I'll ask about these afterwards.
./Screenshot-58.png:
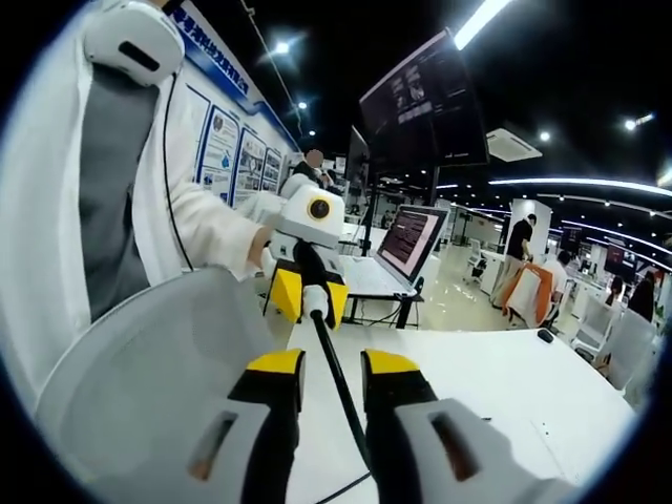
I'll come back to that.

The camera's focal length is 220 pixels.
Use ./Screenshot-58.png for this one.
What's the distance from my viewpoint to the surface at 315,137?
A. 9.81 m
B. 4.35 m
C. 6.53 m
B. 4.35 m

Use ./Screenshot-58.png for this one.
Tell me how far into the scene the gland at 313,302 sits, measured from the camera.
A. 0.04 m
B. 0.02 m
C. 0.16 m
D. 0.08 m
C. 0.16 m

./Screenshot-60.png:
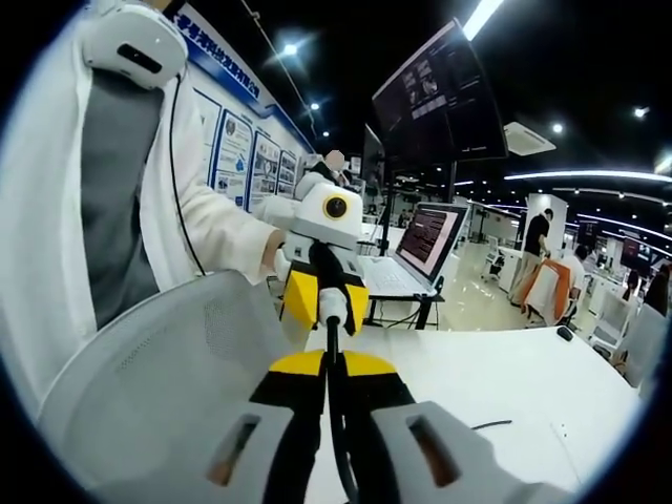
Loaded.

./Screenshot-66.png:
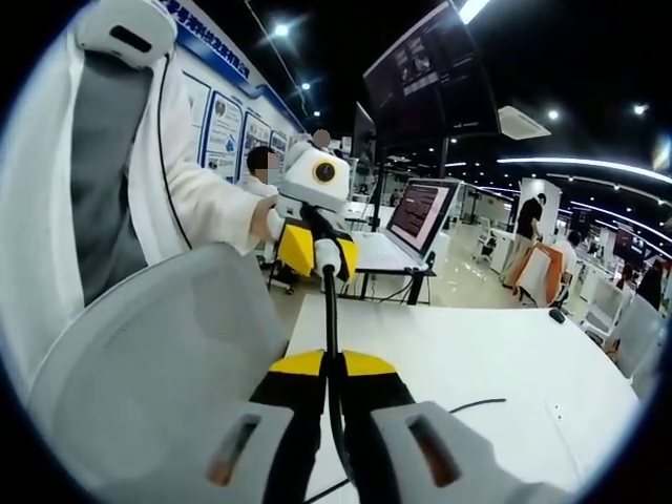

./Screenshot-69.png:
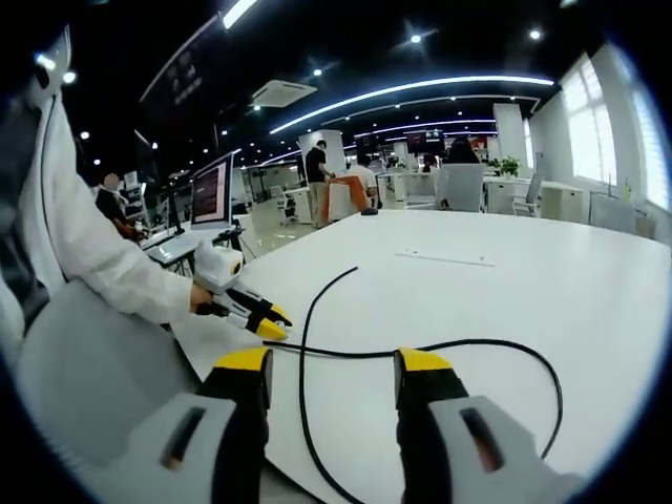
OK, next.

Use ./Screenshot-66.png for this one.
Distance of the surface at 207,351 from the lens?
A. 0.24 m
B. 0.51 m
A. 0.24 m

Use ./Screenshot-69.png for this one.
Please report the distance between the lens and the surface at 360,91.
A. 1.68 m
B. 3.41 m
B. 3.41 m

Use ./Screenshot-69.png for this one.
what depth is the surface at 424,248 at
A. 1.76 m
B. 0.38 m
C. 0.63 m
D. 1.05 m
C. 0.63 m

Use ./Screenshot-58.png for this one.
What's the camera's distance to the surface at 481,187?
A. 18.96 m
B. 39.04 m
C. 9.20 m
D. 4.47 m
D. 4.47 m

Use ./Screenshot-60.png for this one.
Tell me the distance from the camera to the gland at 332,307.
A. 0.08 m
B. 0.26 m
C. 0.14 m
C. 0.14 m

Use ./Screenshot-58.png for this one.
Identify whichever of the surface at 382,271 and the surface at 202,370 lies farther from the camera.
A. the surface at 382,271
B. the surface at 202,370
A. the surface at 382,271

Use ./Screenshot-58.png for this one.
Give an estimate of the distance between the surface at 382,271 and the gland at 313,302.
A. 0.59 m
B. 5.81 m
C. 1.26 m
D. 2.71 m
A. 0.59 m

